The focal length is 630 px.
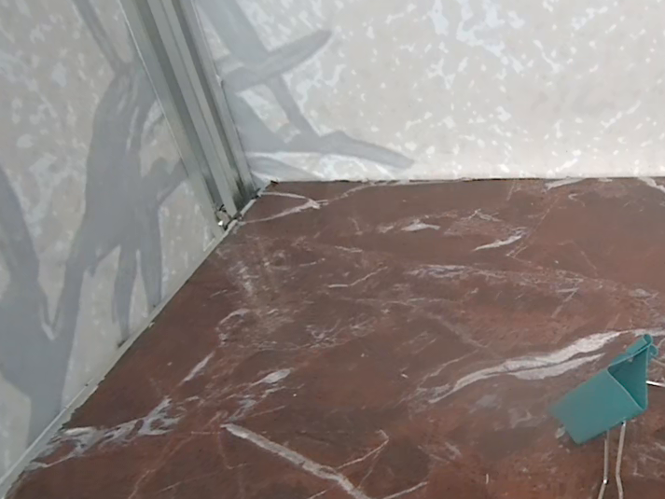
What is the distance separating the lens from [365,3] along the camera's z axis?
1.533 ft

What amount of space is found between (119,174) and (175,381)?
6.99 inches

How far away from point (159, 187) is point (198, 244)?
1.91 inches

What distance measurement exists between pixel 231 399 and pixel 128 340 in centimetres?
9.1

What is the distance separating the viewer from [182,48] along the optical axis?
1.650 ft

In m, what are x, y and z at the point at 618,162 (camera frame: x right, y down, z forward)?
(0.215, -0.065, 0.449)

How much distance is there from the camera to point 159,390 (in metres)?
0.343

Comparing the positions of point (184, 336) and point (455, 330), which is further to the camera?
point (184, 336)

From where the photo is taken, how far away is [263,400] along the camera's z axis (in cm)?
31.8

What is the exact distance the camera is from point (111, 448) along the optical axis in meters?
0.318

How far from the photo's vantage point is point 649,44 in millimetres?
405

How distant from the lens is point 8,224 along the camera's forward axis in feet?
1.351

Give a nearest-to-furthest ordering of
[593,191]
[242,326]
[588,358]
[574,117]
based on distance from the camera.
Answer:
[588,358]
[242,326]
[593,191]
[574,117]

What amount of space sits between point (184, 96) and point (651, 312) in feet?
1.183

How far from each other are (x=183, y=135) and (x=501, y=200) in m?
0.237

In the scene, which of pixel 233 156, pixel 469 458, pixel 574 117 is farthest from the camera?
pixel 233 156

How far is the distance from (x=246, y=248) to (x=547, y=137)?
225mm

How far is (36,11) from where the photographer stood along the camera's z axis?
0.438 m

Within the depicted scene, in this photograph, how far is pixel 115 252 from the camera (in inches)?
18.56

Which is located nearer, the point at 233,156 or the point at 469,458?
the point at 469,458

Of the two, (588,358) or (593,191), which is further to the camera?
(593,191)

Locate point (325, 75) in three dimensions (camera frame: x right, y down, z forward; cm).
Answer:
(0.2, -11.8, 50.3)

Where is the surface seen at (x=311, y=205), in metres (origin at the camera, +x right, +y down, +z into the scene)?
(-0.009, -0.027, 0.473)
